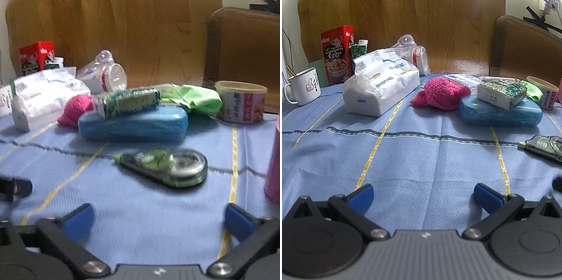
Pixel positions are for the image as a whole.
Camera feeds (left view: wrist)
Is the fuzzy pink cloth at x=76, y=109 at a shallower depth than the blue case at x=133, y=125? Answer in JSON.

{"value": false}

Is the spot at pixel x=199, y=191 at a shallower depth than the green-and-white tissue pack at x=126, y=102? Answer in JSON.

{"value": true}

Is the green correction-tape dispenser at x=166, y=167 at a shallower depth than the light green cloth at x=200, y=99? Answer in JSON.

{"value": true}

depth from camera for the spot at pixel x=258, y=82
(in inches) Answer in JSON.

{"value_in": 17.8}

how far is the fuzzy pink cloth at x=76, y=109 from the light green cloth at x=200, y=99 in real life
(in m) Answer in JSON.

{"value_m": 0.182}

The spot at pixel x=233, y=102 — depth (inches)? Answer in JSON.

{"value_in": 11.3}

